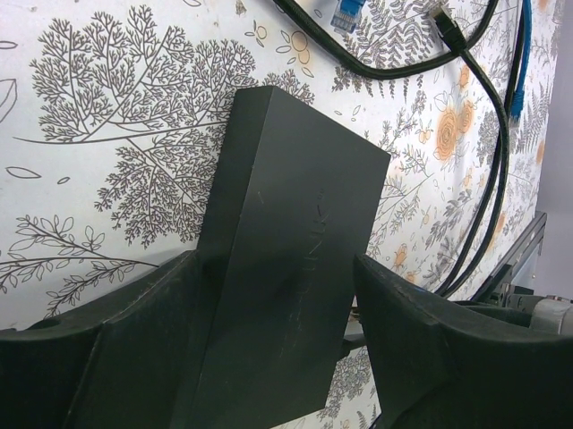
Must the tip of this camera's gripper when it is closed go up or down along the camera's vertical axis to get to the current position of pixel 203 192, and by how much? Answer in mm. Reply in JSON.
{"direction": "up", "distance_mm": 29}

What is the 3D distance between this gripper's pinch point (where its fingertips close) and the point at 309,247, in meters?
0.026

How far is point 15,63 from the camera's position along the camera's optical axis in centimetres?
10.3

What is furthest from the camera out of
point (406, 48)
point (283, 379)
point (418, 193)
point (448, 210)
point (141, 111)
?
point (448, 210)

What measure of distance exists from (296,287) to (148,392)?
9.0 centimetres

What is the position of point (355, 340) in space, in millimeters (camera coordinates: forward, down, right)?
(255, 89, 56)

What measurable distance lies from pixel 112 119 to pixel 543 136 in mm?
653

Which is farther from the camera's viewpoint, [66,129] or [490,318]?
[66,129]

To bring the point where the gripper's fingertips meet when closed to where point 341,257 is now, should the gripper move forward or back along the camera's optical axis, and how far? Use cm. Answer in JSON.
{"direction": "forward", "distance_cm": 3.9}

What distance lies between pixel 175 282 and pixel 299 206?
0.224 ft

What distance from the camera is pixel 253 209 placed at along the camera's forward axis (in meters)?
0.143

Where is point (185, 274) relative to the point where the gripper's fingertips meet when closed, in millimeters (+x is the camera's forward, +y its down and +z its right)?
(-23, 3, -32)

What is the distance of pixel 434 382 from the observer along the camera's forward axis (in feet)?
0.234

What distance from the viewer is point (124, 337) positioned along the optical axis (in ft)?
0.255

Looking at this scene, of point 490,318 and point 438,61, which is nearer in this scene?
point 490,318

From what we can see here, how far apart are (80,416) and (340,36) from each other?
0.668 feet

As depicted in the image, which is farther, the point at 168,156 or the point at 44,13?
the point at 168,156

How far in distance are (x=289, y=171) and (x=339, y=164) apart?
3.3 cm

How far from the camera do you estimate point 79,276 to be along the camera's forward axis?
127 mm

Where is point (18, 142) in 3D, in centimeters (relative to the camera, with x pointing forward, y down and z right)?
(10.7, -2.3, -8.1)

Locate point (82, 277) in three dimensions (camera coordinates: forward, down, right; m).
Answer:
(0.127, 0.022, -0.072)

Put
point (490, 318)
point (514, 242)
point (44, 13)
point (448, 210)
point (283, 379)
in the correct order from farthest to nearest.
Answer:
point (514, 242) > point (448, 210) > point (283, 379) > point (44, 13) > point (490, 318)

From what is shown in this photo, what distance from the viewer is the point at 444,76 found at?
0.944 feet

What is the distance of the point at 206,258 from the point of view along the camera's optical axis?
152 millimetres

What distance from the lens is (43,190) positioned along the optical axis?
114 mm

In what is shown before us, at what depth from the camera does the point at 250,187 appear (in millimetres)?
140

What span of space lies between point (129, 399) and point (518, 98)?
0.481m
